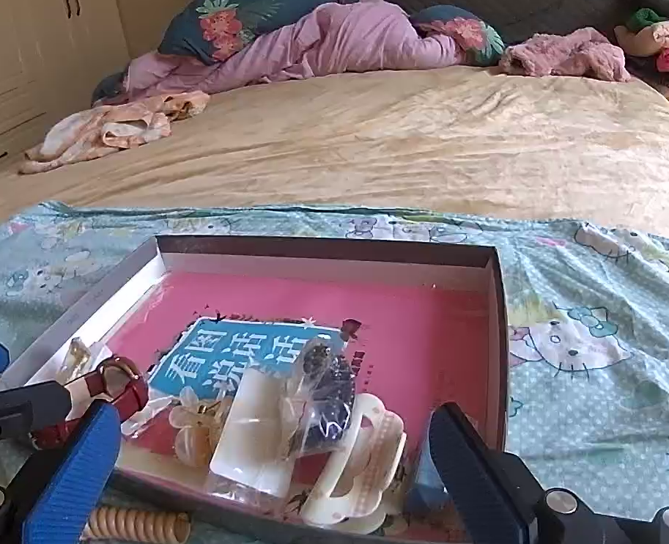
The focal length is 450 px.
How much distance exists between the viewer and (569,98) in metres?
0.898

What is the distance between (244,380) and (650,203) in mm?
509

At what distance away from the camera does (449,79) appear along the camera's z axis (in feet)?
3.720

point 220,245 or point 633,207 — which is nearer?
point 220,245

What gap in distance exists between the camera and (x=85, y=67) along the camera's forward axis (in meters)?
2.268

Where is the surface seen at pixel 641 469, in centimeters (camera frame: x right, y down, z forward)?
(16.6, 9.9, 17.9)

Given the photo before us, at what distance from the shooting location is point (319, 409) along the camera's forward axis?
7.62 inches

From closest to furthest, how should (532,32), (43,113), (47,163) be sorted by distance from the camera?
(47,163) < (532,32) < (43,113)

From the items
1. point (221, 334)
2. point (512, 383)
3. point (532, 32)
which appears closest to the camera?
point (512, 383)

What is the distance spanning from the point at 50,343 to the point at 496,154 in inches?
23.25

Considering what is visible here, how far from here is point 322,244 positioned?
35.7 centimetres

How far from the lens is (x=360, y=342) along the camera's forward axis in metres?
0.298

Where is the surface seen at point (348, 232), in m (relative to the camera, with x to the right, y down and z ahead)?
(0.014, -0.038, 0.431)

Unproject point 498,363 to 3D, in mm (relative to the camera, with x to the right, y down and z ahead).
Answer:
(93, 50, 237)

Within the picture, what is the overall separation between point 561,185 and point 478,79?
0.739m

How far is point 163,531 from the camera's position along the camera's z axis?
0.178 metres

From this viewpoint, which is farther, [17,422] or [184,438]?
[184,438]

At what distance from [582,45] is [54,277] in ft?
5.094

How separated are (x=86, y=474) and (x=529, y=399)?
236mm

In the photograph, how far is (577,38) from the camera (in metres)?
1.189

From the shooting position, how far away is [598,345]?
0.267 meters

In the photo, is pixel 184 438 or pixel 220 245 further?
pixel 220 245

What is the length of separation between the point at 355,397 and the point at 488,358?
0.102 metres
